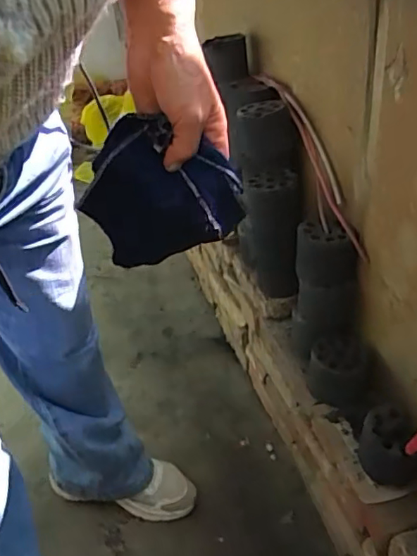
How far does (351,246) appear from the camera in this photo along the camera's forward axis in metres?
0.847

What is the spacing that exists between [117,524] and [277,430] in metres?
0.347

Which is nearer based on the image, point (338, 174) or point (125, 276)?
point (338, 174)

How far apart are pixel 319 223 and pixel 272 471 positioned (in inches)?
18.92

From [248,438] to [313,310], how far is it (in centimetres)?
33.3

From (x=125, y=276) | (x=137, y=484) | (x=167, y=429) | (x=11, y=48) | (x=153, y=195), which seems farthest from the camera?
(x=125, y=276)

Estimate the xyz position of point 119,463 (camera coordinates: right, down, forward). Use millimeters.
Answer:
(-142, 296, 864)

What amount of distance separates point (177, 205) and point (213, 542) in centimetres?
68.8

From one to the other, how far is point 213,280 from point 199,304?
0.440ft

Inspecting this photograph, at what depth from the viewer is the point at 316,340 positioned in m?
0.899

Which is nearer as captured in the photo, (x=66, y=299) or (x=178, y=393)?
(x=66, y=299)

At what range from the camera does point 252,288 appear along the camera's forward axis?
108.9 cm

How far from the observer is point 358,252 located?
2.792 feet

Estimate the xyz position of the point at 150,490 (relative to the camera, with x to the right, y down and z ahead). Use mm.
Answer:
(-100, 363, 930)

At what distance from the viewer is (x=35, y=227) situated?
0.621 meters

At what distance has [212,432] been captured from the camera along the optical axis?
1.092 m

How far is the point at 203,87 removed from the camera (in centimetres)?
40.9

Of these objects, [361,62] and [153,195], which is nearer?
[153,195]

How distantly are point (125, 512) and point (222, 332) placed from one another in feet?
1.636

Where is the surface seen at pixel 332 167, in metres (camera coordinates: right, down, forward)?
(0.206, -0.184, 0.885)

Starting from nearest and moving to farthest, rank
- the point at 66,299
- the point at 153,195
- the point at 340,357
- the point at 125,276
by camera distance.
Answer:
the point at 153,195 < the point at 66,299 < the point at 340,357 < the point at 125,276

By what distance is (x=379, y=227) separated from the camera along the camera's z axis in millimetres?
787

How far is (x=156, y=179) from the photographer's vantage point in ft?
1.511
